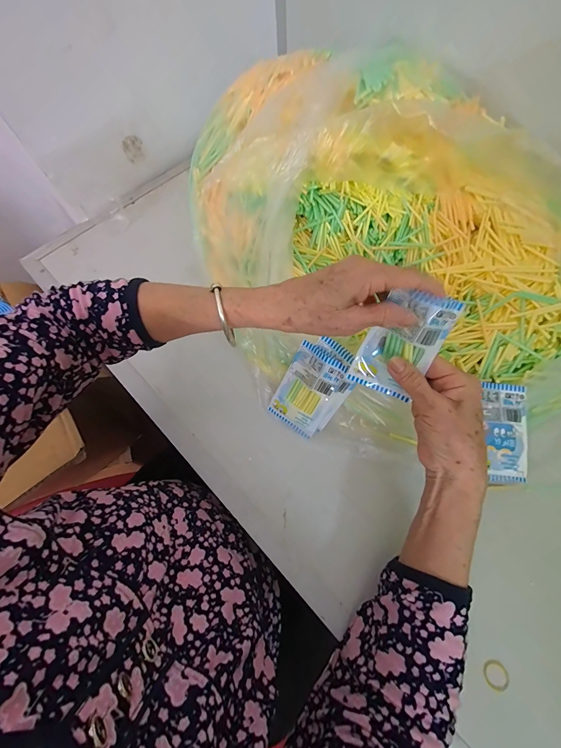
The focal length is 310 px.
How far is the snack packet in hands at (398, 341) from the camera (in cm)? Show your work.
Edge pixels: (429, 293), (378, 392)
Physical size ≈ 10.2 cm
Size in pixels = √((429 - 378)² + (392 - 293)²) = 111 px
Depth = focal length · physical size / size in pixels = 310 · 10.2 / 111 = 28.5 cm
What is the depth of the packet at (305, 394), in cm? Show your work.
Edge pixels: (341, 345), (287, 426)
Physical size ≈ 11.4 cm
Size in pixels = √((341 - 287)² + (426 - 345)²) = 97 px
Depth = focal length · physical size / size in pixels = 310 · 11.4 / 97 = 36.4 cm
